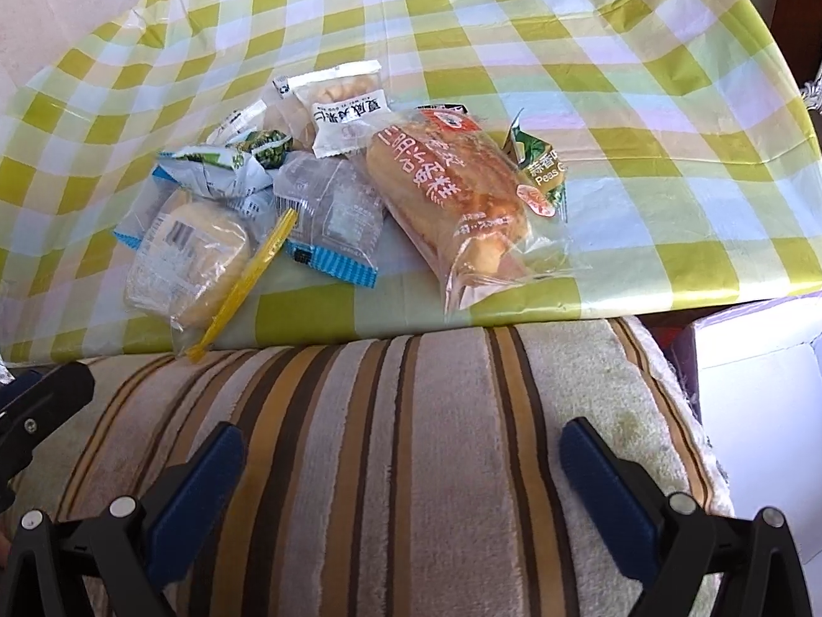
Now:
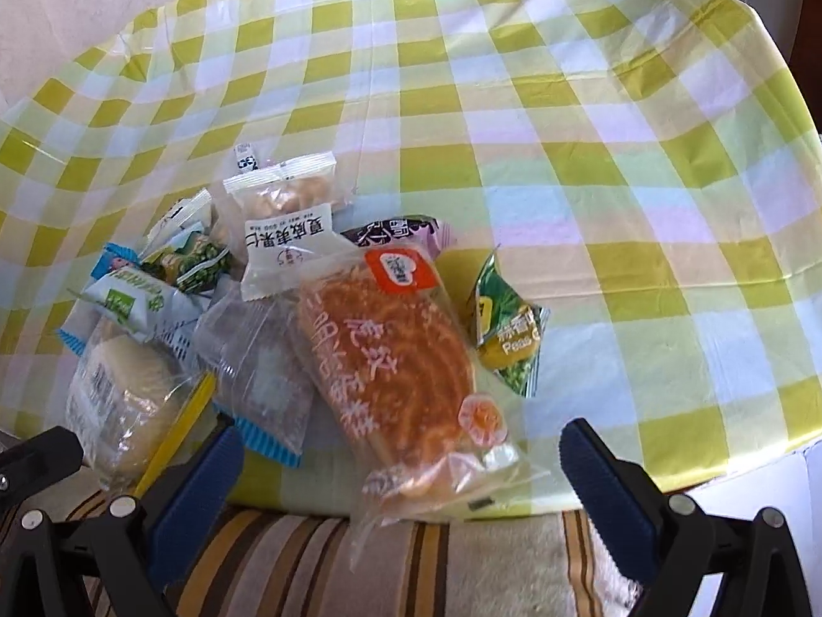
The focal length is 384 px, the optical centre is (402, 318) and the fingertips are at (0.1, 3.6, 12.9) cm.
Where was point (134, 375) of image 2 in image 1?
[213, 221]
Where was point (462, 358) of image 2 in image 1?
[510, 170]
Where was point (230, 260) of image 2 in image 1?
[293, 144]
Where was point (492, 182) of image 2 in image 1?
[505, 90]
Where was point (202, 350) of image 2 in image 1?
[283, 192]
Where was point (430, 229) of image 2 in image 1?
[464, 110]
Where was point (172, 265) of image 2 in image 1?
[242, 145]
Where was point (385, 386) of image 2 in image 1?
[458, 175]
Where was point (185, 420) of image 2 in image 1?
[265, 254]
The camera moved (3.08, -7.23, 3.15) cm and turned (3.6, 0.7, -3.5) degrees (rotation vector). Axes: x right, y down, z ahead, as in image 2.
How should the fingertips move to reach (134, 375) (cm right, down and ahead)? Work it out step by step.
Match in image 1: (213, 221)
Lens distortion: too large to triangulate
Depth ≈ 14.6 cm
Right of the camera ≈ -12.6 cm
Down from the camera ≈ 2.7 cm
From the fingertips = (right, down, depth) − fingertips = (-12.6, 2.7, 14.6) − (0.1, 3.6, 12.9) = (-12.7, -0.9, 1.7) cm
Would the fingertips close on that exact spot? no
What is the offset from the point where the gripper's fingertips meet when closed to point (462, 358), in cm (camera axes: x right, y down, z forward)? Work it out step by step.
Match in image 1: (510, 170)
Lens distortion: too large to triangulate
Depth ≈ 14.1 cm
Right of the camera = (x − centre x) × depth ÷ focal length = (462 − 402) × 14.1 ÷ 384 = 2.2 cm
Down from the camera = (y − centre y) × depth ÷ focal length = (358 − 318) × 14.1 ÷ 384 = 1.5 cm
From the fingertips = (right, down, depth) − fingertips = (2.2, 1.5, 14.1) − (0.1, 3.6, 12.9) = (2.1, -2.1, 1.2) cm
Would the fingertips close on that exact spot? no
